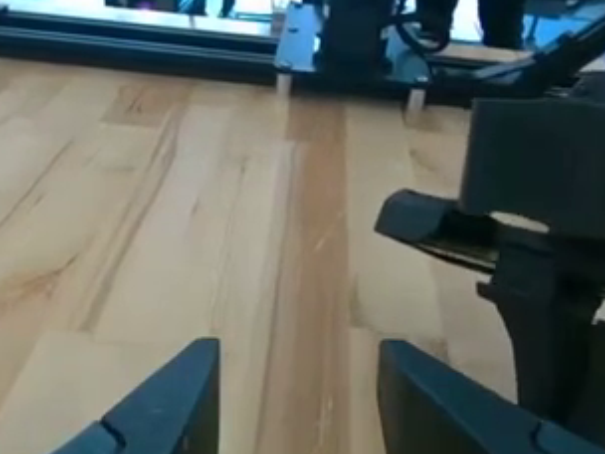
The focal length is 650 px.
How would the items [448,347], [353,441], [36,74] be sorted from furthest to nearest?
[36,74], [448,347], [353,441]

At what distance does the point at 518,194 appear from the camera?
0.172m

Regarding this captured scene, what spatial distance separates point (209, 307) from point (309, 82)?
11.47 inches

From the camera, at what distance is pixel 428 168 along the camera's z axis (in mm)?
446

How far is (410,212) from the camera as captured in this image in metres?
0.251

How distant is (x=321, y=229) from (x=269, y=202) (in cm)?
3.9

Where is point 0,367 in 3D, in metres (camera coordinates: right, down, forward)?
(-0.121, 0.056, 0.246)

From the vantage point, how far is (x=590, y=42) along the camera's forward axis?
1.708ft

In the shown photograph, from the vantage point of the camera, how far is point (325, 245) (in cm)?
35.0

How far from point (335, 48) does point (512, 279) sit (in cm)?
36.7

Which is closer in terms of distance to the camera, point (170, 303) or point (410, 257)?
point (170, 303)

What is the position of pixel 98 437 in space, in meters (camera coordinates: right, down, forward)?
(-0.022, 0.023, 0.068)

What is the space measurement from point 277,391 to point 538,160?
0.455 ft

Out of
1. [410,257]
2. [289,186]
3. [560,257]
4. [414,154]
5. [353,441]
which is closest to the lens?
[560,257]

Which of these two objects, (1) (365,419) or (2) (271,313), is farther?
(2) (271,313)

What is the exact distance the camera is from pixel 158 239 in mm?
336

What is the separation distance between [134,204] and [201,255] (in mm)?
62

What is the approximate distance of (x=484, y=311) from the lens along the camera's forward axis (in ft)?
1.043

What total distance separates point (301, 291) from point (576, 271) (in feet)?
0.466

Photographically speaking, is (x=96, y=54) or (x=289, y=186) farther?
(x=96, y=54)

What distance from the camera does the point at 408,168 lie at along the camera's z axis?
0.443 m

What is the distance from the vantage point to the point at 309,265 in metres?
0.333

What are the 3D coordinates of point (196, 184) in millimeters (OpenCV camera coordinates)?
(-65, -26, 391)
